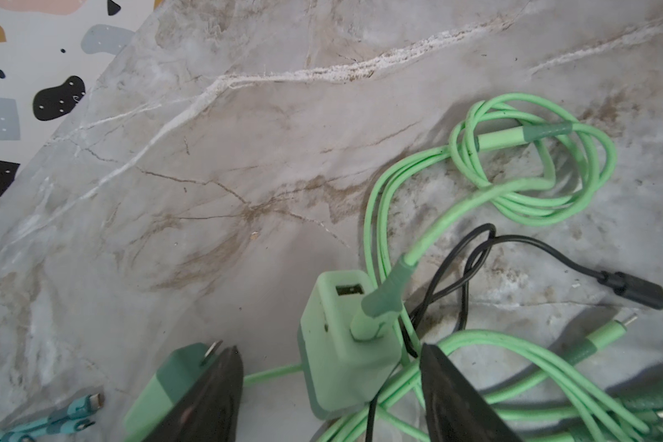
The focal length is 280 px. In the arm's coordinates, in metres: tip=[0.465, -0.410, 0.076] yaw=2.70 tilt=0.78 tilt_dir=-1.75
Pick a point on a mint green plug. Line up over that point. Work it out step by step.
Mint green plug: at (340, 345)
Going straight down, the gripper lands at: (333, 359)
Error right in the picture ≈ 0.001 m
Error up in the picture ≈ 0.004 m
Picture right, in the arm's axes = (cos(yaw), sin(yaw)) = (cos(2.70), sin(2.70)) = (-0.904, 0.427)
Picture up, in the arm's axes = (-sin(yaw), cos(yaw)) = (-0.427, -0.904)
Move = error right × picture right + error up × picture up = 0.001 × (-0.904, 0.427) + 0.004 × (-0.427, -0.904) = (-0.003, -0.003) m
Goal = tip + move = (0.465, -0.410) + (-0.003, -0.003) = (0.462, -0.413) m
Distance to move = √((-0.003)² + (-0.003)²) = 0.004 m
Lined up before the move (within 0.02 m)? 0.004 < 0.02, so yes
